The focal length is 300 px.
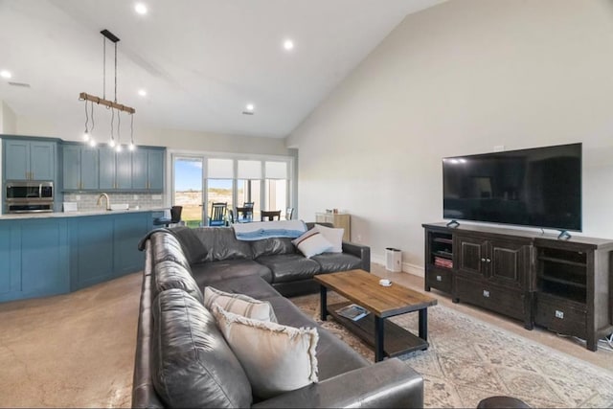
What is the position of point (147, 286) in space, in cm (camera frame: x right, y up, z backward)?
(-93, -48, -173)

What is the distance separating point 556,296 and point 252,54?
5.18 meters

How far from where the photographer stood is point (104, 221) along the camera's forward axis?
4348mm

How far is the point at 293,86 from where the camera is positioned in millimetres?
6195

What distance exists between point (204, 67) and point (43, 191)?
413 cm

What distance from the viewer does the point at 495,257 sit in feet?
10.4

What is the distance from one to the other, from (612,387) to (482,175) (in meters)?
2.20

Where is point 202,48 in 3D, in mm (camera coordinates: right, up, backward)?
(-1643, 2468, -4711)

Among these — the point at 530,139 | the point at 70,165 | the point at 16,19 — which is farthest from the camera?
the point at 70,165

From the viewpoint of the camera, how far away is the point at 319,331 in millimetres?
1861

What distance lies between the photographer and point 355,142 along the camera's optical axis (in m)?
6.04

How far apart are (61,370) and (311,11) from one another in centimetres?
485

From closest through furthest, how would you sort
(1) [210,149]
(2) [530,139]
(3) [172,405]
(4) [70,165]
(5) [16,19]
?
(3) [172,405] < (2) [530,139] < (5) [16,19] < (4) [70,165] < (1) [210,149]

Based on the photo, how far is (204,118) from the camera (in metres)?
7.06

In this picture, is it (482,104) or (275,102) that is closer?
(482,104)

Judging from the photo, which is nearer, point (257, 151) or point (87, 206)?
point (87, 206)

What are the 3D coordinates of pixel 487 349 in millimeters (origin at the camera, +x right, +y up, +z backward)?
(1517, -1215, -2504)

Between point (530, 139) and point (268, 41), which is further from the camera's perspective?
point (268, 41)

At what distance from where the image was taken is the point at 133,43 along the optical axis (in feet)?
14.7

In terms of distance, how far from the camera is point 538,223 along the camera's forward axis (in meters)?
3.03

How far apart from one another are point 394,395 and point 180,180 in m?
7.36

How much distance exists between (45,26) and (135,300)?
3.97 meters

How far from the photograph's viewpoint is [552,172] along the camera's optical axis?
115 inches
